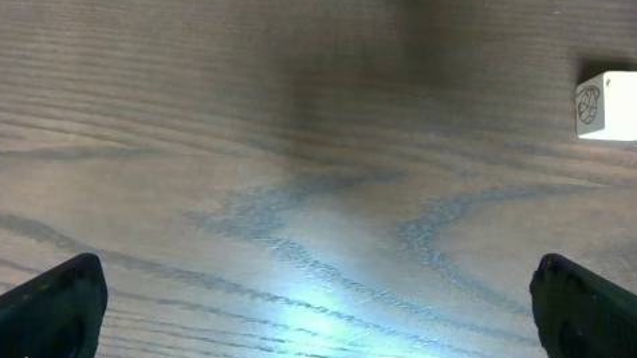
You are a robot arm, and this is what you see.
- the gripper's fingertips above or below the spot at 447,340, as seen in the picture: above
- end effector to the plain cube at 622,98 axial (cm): 12.2
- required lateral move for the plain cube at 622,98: right
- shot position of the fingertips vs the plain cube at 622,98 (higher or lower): lower
